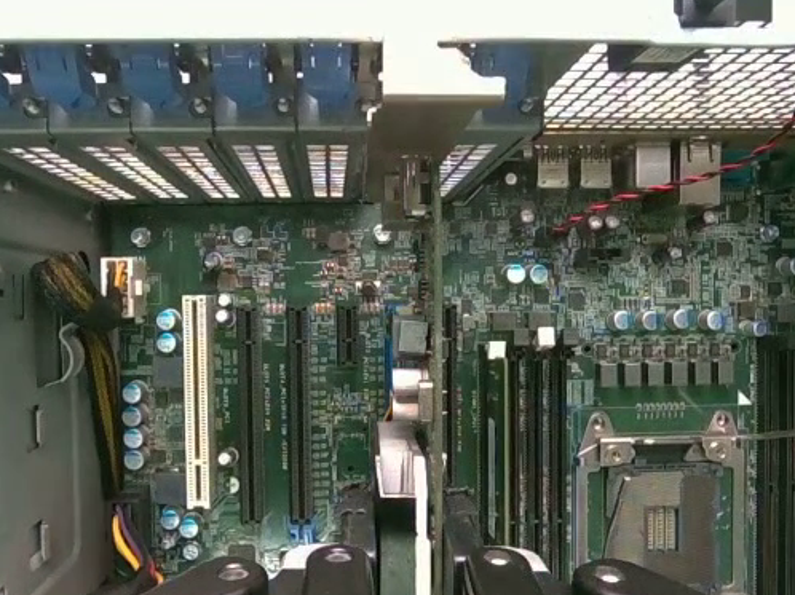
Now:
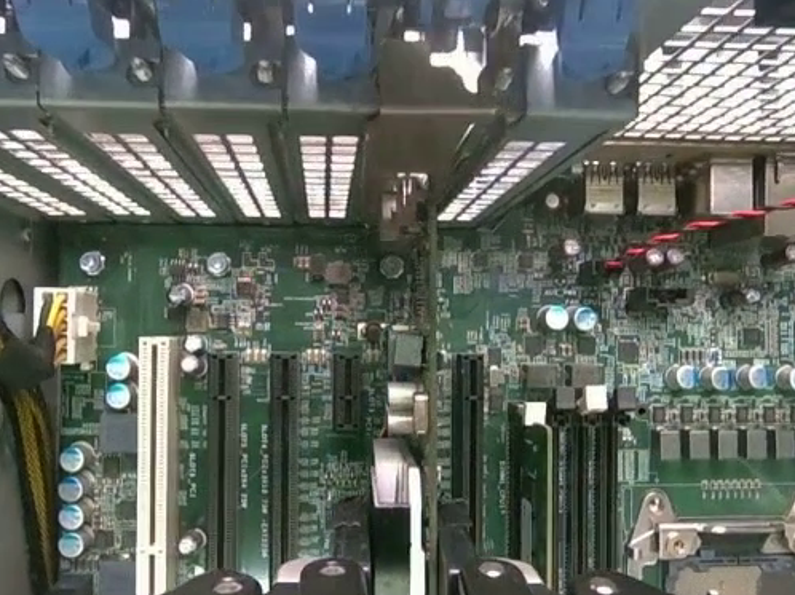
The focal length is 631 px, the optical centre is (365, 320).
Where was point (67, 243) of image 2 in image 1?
[118, 221]
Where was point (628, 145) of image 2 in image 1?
[567, 134]
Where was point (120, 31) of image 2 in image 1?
[184, 79]
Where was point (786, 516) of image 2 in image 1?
[704, 431]
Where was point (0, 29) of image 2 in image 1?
[103, 80]
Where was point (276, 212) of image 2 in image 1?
[288, 194]
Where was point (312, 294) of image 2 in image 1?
[317, 258]
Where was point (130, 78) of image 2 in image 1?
[191, 112]
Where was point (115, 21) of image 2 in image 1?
[182, 74]
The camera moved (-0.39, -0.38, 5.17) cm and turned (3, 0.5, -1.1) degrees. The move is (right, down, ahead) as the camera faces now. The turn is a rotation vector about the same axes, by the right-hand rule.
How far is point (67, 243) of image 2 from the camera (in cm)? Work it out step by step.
Same point in image 1: (118, 221)
Lens distortion: small
Corrected for the turn = (118, 221) rotated by (-3, -0.5, 1.1) degrees = (115, 250)
Shift in x = 115 - 67 = 48 px
Pixels from centre = 115 - 365 = -250 px
Depth = (focal length * move right - pixels from centre * move ahead) / shift = (631 * (-0.39) - (-250) * 5.17) / 48 = (-246.09 - (-1292.5)) / 48 = 1046.41 / 48 = 21.8 cm
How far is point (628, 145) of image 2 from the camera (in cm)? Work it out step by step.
Same point in image 1: (567, 134)
Lens distortion: small
Corrected for the turn = (567, 134) rotated by (-3, -0.5, 1.1) degrees = (561, 174)
Shift in x = 561 - 628 = -67 px
Pixels from centre = 561 - 365 = 196 px
Depth = (focal length * move right - pixels from centre * move ahead) / shift = (631 * (-0.39) - 196 * 5.17) / (-67) = (-246.09 - 1013.32) / (-67) = -1259.41 / (-67) = 18.8 cm
